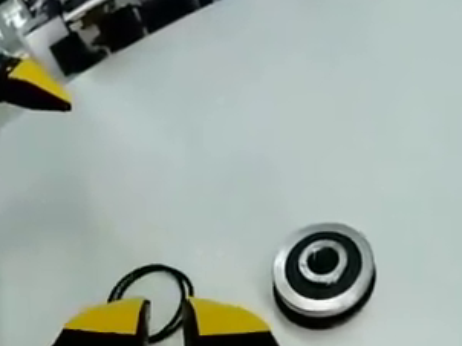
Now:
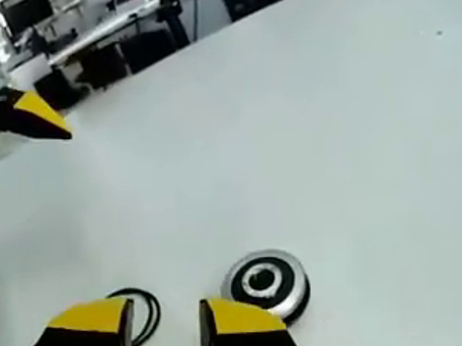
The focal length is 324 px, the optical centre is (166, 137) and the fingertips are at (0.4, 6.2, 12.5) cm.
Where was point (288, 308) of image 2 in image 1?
[354, 296]
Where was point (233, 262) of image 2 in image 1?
[279, 236]
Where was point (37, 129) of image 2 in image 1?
[34, 99]
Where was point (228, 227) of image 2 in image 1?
[249, 201]
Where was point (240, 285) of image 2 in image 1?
[297, 266]
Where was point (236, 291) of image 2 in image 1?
[291, 273]
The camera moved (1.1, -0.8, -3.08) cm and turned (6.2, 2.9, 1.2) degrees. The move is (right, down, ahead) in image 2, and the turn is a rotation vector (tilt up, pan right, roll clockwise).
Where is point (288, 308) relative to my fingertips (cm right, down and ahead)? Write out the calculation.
Same point in image 1: (354, 296)
Lens distortion: too large to triangulate
Depth: about 12.2 cm
Right of the camera: about 5.4 cm
Down from the camera: about 7.6 cm
Offset = (right, down, depth) - fingertips = (5.4, 7.6, 12.2) - (0.4, 6.2, 12.5) = (5.0, 1.4, -0.3) cm
Between the fingers? no
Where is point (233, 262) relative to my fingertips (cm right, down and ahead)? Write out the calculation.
Same point in image 1: (279, 236)
Lens distortion: too large to triangulate
Depth: about 17.8 cm
Right of the camera: about 3.9 cm
Down from the camera: about 7.3 cm
Offset = (right, down, depth) - fingertips = (3.9, 7.3, 17.8) - (0.4, 6.2, 12.5) = (3.5, 1.1, 5.3) cm
Between the fingers? no
